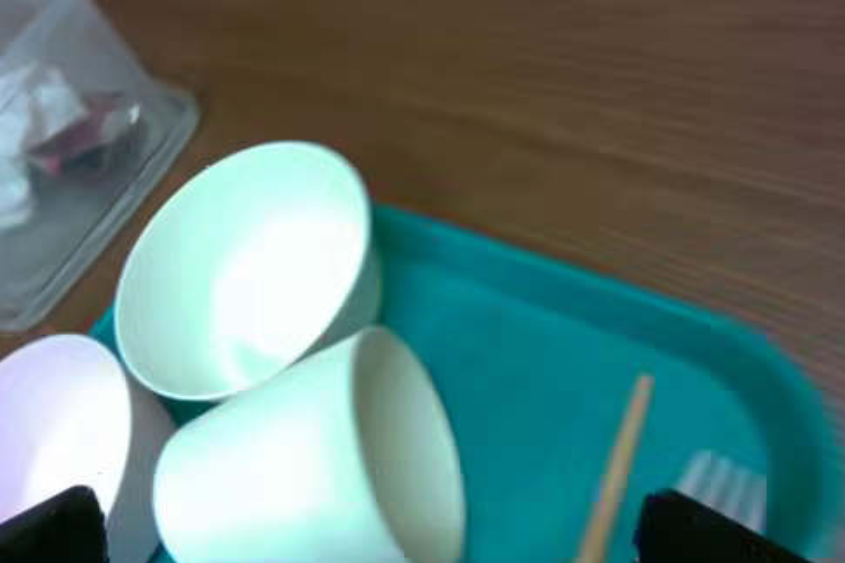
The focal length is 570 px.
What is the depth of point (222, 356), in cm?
25.5
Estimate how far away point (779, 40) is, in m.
0.241
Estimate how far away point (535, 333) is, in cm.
21.9
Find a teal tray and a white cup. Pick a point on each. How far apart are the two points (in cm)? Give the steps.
Teal tray: at (537, 337), depth: about 21.8 cm
White cup: at (250, 276), depth: about 27.0 cm
Offset in the image plane: about 12.5 cm
Depth offset = 27.0 - 21.8 = 5.2 cm
Distance = sqrt(offset in the image plane^2 + depth offset^2) = sqrt(12.5^2 + 5.2^2) = 13.5 cm
